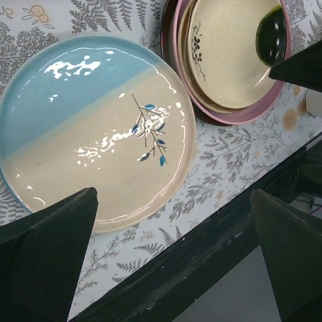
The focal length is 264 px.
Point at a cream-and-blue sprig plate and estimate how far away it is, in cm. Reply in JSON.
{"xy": [93, 134], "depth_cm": 27.4}
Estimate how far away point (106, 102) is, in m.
0.27
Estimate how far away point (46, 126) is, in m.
0.25
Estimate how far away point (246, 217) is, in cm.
45.9
